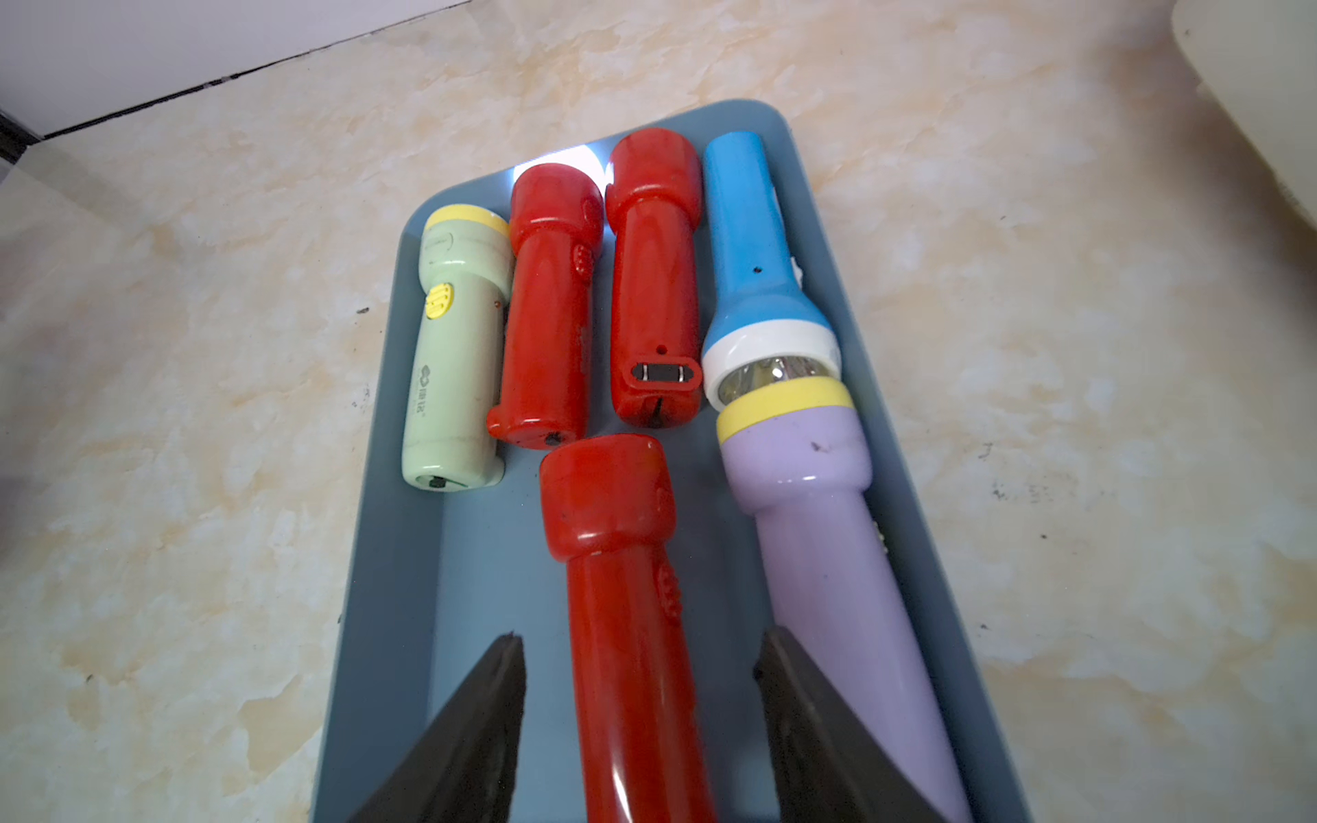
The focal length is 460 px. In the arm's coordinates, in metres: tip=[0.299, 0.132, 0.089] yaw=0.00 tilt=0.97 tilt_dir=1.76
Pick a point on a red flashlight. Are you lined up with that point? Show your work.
Red flashlight: at (606, 499)
Where the gripper would land, going straight down: (692, 658)
Gap right in the picture ≈ -0.022 m
Gap up in the picture ≈ 0.042 m
Picture right, in the arm's axes = (cos(yaw), sin(yaw)) = (cos(0.00), sin(0.00)) = (1.000, 0.000)
Picture up, in the arm's axes = (-sin(yaw), cos(yaw)) = (0.000, 1.000)
Move = gap right × picture right + gap up × picture up = -0.022 × (1.000, 0.000) + 0.042 × (0.000, 1.000) = (-0.022, 0.042) m
Goal = tip + move = (0.299, 0.132) + (-0.022, 0.042) = (0.277, 0.174) m
Distance to move = √((-0.022)² + 0.042²) = 0.047 m
Lined up (within 0.02 m)? 0.047 ≥ 0.02, so no
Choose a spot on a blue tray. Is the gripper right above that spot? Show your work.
Blue tray: at (398, 570)
Where the gripper would land, going straight down: (692, 658)
Gap right in the picture ≈ -0.115 m
Gap up in the picture ≈ 0.027 m
Picture right, in the arm's axes = (cos(yaw), sin(yaw)) = (cos(0.00), sin(0.00)) = (1.000, 0.000)
Picture up, in the arm's axes = (-sin(yaw), cos(yaw)) = (0.000, 1.000)
Move = gap right × picture right + gap up × picture up = -0.115 × (1.000, 0.000) + 0.027 × (0.000, 1.000) = (-0.115, 0.027) m
Goal = tip + move = (0.299, 0.132) + (-0.115, 0.027) = (0.184, 0.159) m
Distance to move = √((-0.115)² + 0.027²) = 0.118 m
Lined up (within 0.02 m)? 0.118 ≥ 0.02, so no
